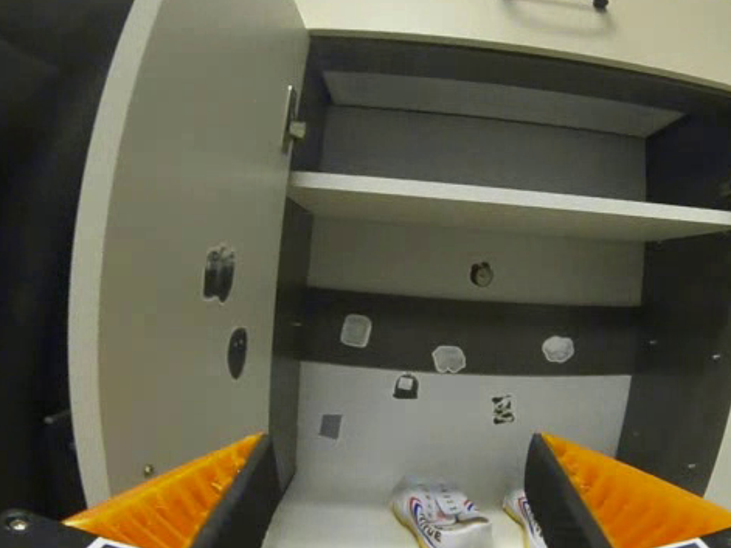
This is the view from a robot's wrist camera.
1. For this image, determine the depth of point (385,76). Give it in inches.
Roughly 20.5 in.
2. Tell me the distance between the camera and point (173,284). Give it in inches.
Roughly 8.5 in from the viewpoint.
3. Estimate how far point (149,36) lies from point (385,76) in the physical scene. Give it in inches.
Estimated: 16.1 in.
4. I need to know: is point (149,36) nearer the camera than point (438,497) is?
yes
5. how far behind point (337,547), depth-wise, is point (412,129) (inches)?
6.5 in.
6. Let me know whether point (354,298) is farther from the camera than 20 in.
yes
7. Measure how far point (337,547) and point (173,284) are from each other. Give it in inches.
About 18.2 in.
